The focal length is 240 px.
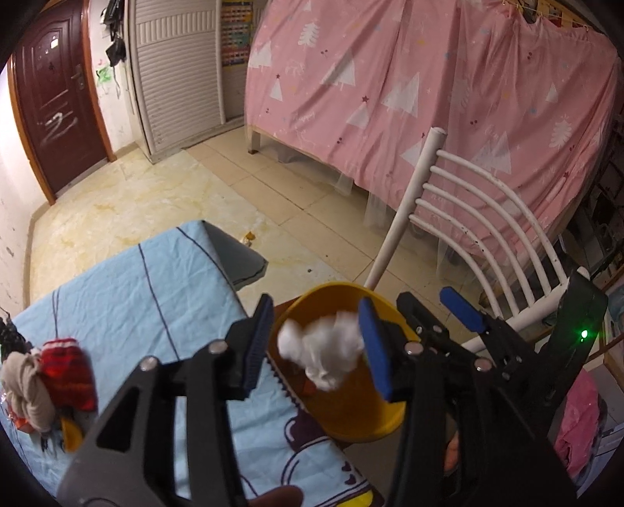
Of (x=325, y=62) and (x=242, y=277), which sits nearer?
(x=242, y=277)

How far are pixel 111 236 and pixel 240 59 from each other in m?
1.825

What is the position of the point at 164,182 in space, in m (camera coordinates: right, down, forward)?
(-1.110, -0.473, 1.476)

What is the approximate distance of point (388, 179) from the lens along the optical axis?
1121 mm

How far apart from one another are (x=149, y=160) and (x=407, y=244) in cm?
213.0

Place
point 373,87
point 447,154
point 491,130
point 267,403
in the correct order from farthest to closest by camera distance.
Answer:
point 373,87 > point 491,130 > point 447,154 > point 267,403

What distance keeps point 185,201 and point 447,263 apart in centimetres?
160.0

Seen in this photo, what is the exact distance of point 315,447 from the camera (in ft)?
0.462

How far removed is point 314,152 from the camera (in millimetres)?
1336

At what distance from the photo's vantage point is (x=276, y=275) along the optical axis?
1.118 m

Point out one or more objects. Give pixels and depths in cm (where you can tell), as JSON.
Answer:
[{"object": "white crumpled tissue", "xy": [324, 347]}, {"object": "blue cloth", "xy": [137, 296], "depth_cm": 19.9}, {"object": "yellow bin", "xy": [351, 421]}]

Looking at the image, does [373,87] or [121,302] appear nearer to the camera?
[121,302]

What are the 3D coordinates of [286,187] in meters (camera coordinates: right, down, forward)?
(-0.192, -0.385, 1.530)

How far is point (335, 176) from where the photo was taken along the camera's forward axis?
1.439 metres

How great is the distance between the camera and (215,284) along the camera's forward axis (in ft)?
0.733

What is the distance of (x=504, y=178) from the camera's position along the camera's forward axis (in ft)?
2.679

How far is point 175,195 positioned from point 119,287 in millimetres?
1445

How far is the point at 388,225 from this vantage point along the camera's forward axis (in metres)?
1.300
